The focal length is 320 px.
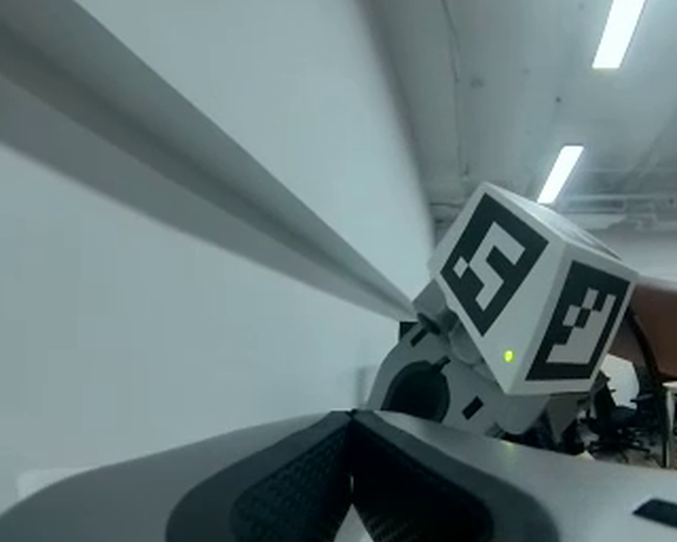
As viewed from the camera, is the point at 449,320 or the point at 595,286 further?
the point at 449,320

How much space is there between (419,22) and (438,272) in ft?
8.873

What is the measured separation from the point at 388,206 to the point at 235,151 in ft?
4.719

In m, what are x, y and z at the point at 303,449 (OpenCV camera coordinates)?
(-0.010, 0.049, 0.083)

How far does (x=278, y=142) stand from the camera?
783mm

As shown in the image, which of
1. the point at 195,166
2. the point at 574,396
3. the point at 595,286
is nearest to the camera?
the point at 595,286

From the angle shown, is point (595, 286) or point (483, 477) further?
point (595, 286)

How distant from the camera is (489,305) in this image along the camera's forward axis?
0.136 metres

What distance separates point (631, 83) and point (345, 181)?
325.4 centimetres

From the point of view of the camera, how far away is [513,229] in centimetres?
13.2

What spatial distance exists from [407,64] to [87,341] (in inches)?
114.95

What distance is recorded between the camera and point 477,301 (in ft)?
0.474

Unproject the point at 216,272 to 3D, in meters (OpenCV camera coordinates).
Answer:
(-0.317, 0.005, 0.809)

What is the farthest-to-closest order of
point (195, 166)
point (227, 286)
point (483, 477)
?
point (227, 286), point (195, 166), point (483, 477)

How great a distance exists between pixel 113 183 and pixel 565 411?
708 mm

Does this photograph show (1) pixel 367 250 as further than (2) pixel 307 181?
Yes

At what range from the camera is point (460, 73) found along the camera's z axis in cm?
251.1

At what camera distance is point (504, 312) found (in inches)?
5.01

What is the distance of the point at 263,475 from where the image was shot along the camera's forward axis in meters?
0.068

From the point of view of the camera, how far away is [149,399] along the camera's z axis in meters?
0.579

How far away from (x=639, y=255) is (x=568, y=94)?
3.082 meters

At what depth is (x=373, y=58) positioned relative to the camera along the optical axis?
1.807 metres

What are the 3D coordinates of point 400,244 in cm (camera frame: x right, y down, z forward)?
(45.9, -19.3, 231.0)
